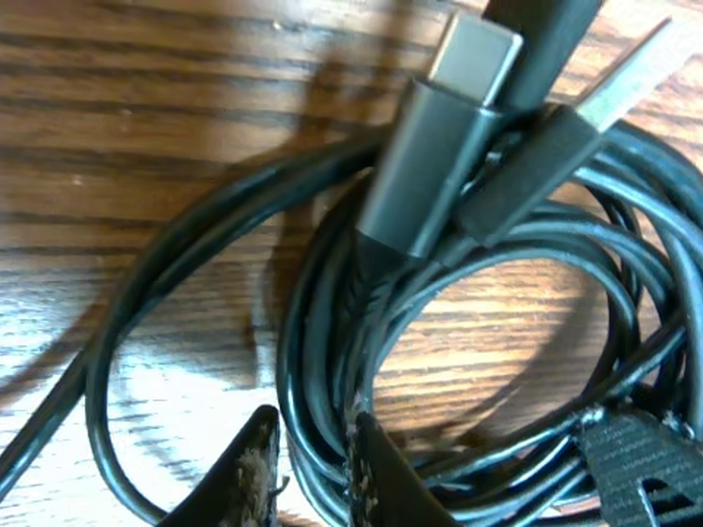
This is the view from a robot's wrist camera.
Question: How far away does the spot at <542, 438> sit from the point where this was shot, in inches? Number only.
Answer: 4.7

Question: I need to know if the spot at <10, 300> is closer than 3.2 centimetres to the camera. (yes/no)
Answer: no

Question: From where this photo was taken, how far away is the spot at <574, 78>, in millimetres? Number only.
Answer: 95

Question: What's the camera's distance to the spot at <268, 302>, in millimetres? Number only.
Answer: 94

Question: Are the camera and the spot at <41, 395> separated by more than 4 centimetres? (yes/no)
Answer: yes

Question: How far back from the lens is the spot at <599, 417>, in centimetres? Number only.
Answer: 11.7

